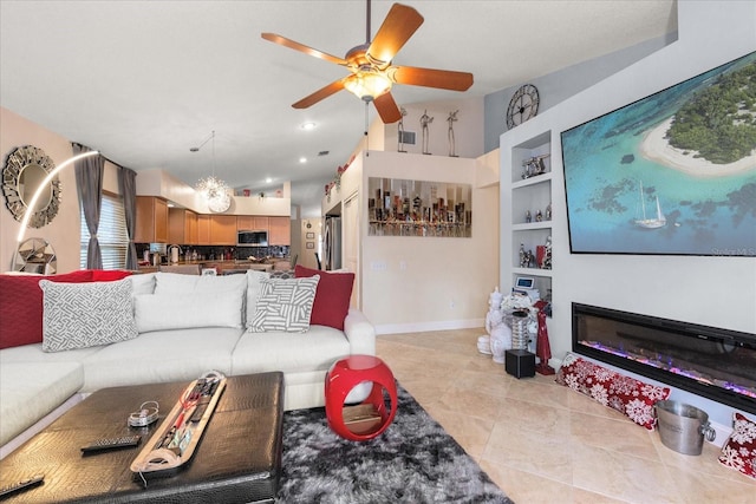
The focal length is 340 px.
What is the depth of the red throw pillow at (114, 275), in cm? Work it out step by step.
Opposite edges: (92, 275), (132, 274)
Physical size across the view ≈ 32.8 cm
Size in the image = √((132 − 92)² + (275 − 274)²) = 40 px
Depth = focal length × physical size ÷ size in the image = 340 × 32.8 ÷ 40 = 278.8 cm
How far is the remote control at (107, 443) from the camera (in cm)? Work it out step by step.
Opposite edges: (80, 448), (141, 440)
Physical size across the view ≈ 21.5 cm
Size in the image = √((141 − 80)² + (448 − 440)²) = 62 px
Depth = focal length × physical size ÷ size in the image = 340 × 21.5 ÷ 62 = 117.9 cm
